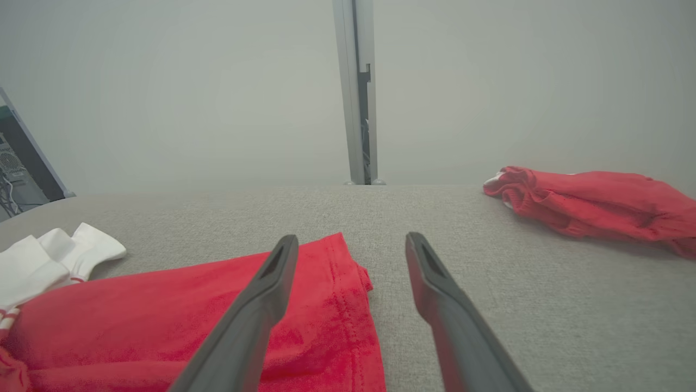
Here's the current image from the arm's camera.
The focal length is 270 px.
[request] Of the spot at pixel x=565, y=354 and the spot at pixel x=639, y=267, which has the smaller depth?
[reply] the spot at pixel x=565, y=354
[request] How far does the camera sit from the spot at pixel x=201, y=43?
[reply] 57.2 cm
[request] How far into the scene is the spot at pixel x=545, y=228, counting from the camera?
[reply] 25.5 cm
